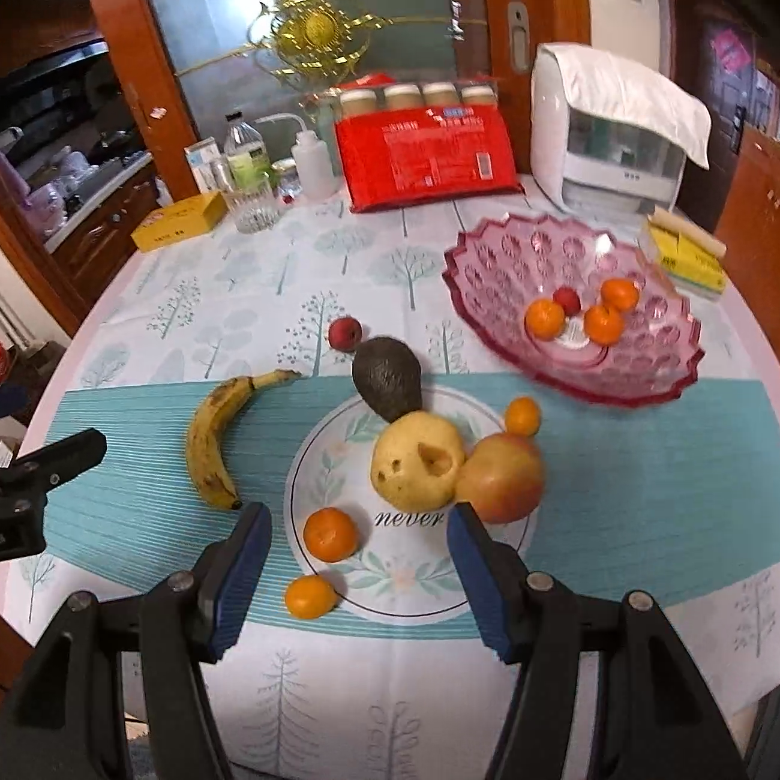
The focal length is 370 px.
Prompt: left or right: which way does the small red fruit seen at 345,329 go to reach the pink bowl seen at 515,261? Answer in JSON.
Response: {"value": "right"}

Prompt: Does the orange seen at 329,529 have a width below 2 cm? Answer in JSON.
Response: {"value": false}

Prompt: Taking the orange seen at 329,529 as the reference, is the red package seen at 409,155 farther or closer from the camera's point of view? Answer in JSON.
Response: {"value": "farther"}

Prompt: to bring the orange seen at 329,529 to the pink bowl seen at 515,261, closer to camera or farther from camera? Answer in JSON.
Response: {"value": "farther"}

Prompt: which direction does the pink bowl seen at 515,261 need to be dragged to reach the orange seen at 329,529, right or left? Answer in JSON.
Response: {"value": "left"}

